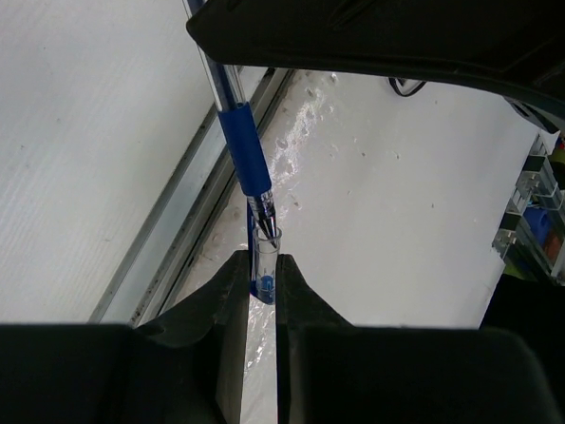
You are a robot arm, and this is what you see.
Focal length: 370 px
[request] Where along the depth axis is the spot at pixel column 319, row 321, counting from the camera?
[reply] roughly 8 centimeters
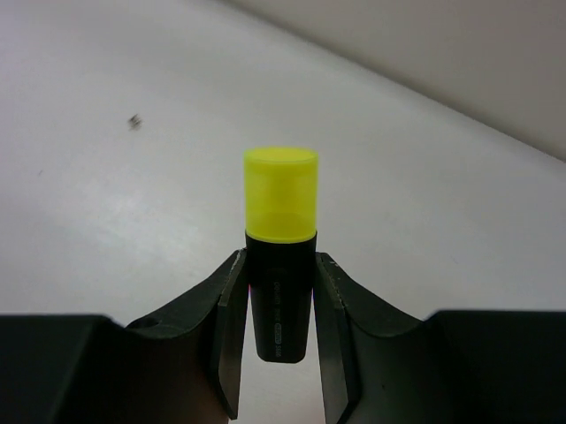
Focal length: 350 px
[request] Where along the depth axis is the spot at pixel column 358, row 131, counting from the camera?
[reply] roughly 48 centimeters
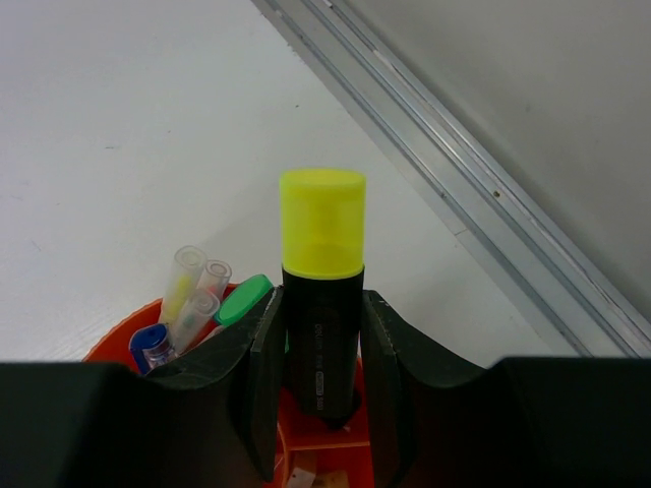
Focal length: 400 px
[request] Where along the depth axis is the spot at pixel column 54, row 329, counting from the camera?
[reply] roughly 27 centimeters
